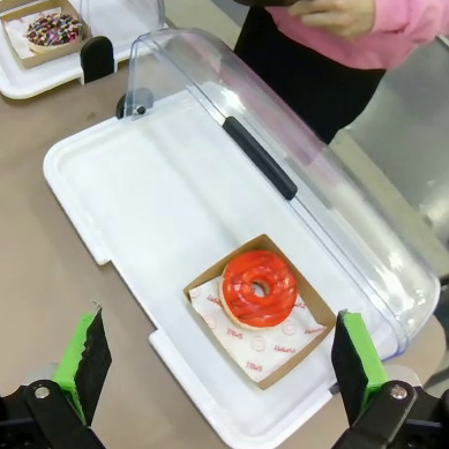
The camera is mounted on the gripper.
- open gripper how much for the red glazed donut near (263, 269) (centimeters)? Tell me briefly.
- Looks like 8.9 centimetres.
